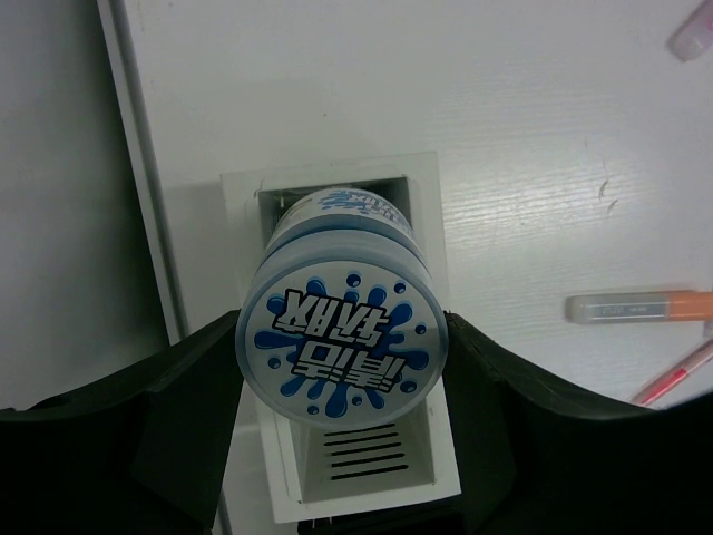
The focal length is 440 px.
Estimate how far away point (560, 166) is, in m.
0.348
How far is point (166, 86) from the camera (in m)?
0.323
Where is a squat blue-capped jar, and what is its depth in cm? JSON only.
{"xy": [342, 334], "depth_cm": 12.8}
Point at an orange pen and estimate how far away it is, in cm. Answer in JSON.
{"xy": [662, 305], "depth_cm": 35.6}
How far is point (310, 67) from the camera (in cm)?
32.7
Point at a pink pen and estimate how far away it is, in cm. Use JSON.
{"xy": [662, 385], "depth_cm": 37.8}
